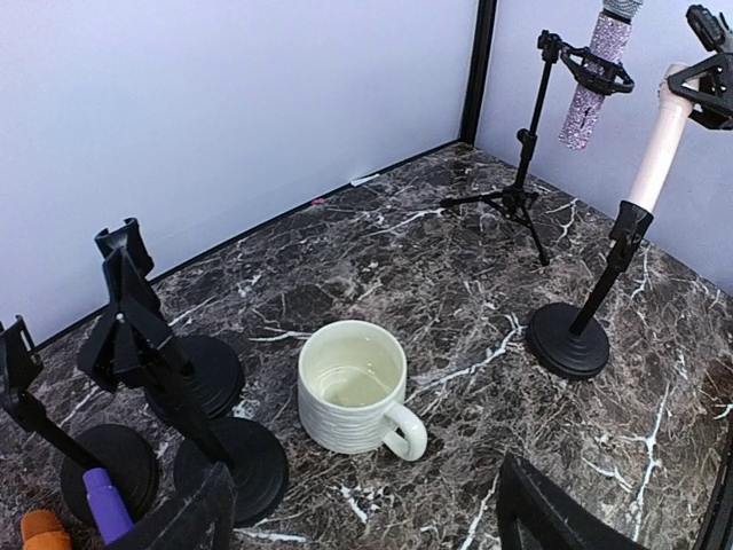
1. Trimming a strip off just one side edge, which side, right or left, would you crop to cut out the white ribbed mug but keep the glittery microphone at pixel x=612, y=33?
[A] right
[B] left
B
2. If the glittery microphone and the white ribbed mug were packed in a box in reverse order from how the photo shows them, which side would the glittery microphone be on, right or left?
[A] right
[B] left
B
